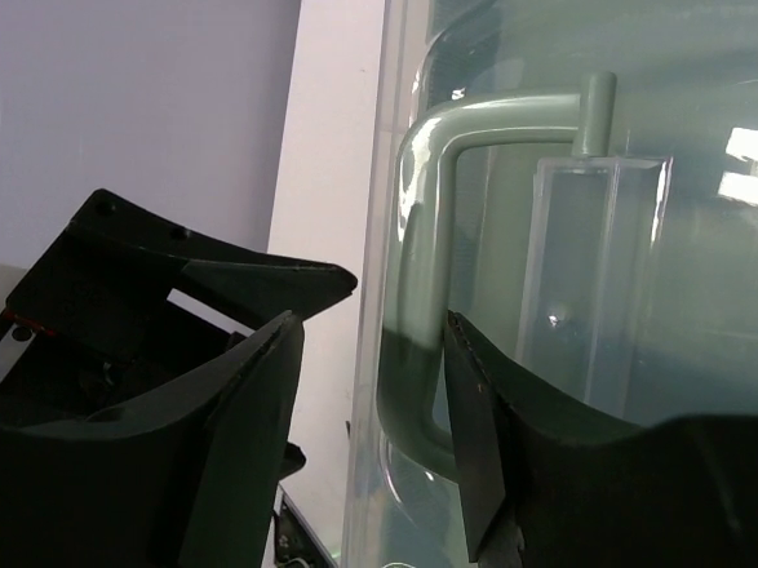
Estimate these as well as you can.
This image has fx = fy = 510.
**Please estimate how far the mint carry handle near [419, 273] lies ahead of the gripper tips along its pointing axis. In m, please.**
0.012 m.

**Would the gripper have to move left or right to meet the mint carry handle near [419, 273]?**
Right.

